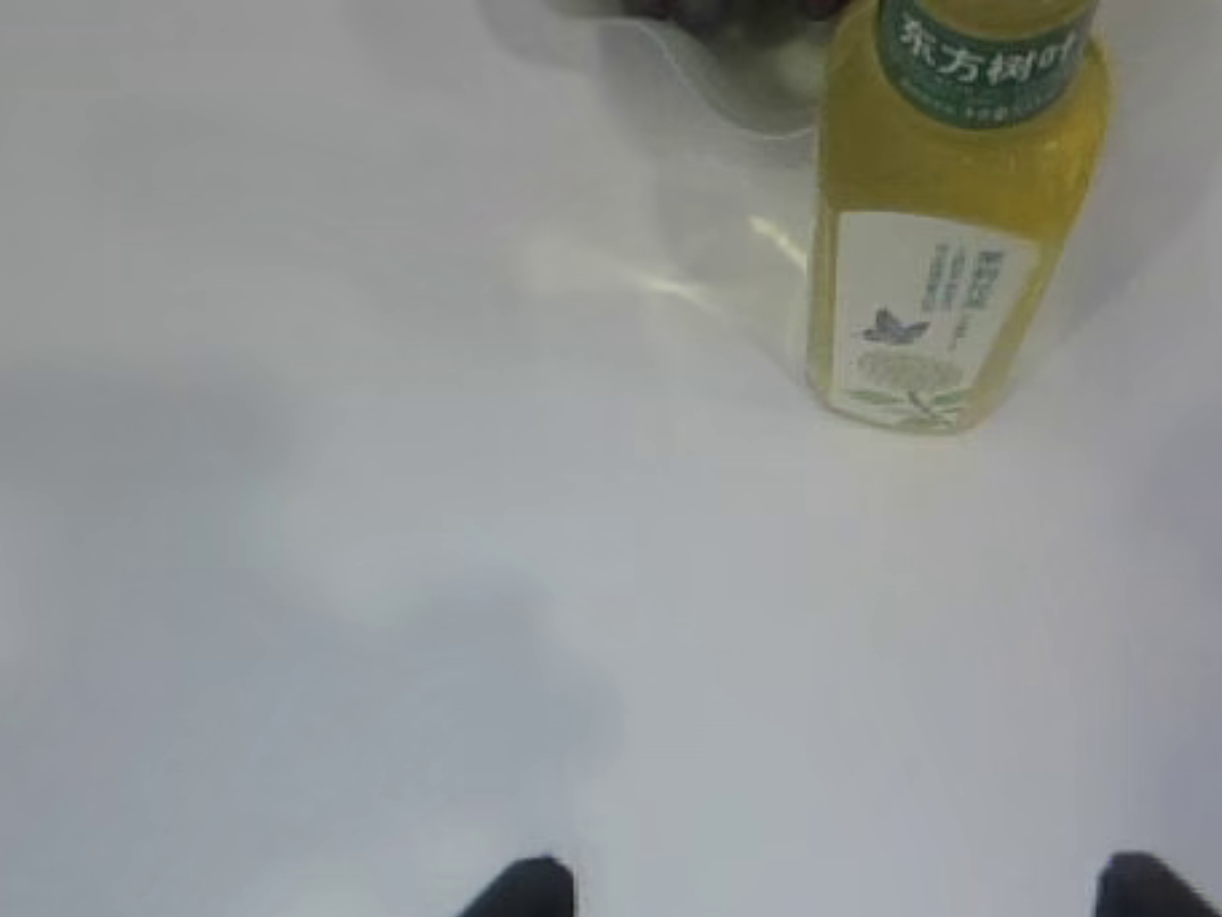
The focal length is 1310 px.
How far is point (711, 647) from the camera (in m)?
0.38
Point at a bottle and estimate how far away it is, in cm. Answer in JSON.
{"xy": [963, 119], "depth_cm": 24.9}
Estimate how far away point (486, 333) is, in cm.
40.4
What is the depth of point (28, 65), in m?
0.42
